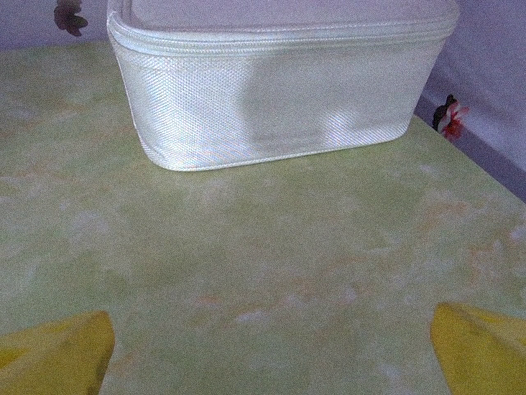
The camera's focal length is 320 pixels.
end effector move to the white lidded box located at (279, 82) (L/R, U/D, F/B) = 0.007 m right, 0.055 m up, 0.131 m forward.
